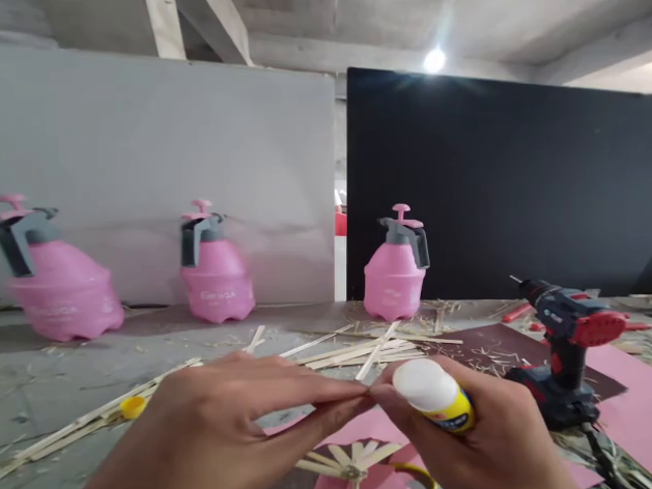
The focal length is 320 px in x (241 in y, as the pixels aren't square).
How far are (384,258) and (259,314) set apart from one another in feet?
1.08

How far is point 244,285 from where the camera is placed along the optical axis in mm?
683

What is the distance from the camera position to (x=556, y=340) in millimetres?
328

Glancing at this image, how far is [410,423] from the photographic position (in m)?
0.14

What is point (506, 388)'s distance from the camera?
130 mm

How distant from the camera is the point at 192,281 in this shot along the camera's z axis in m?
0.65

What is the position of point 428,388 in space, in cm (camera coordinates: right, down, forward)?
(4.1, 7.7, 11.5)

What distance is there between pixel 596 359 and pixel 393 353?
1.186 ft

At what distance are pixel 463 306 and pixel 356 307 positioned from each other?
270 mm

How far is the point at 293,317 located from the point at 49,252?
1.380 feet

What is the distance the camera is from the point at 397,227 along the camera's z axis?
63.6cm

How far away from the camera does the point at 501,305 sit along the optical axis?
741mm

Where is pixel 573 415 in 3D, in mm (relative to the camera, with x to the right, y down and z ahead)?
(297, 272, 307)

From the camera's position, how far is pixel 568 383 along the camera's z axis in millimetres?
318

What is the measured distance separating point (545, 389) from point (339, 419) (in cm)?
35.8

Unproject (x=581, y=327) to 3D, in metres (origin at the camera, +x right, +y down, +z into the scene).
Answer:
(0.261, 0.109, 0.280)

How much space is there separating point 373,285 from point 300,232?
226 millimetres

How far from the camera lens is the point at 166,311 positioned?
765mm
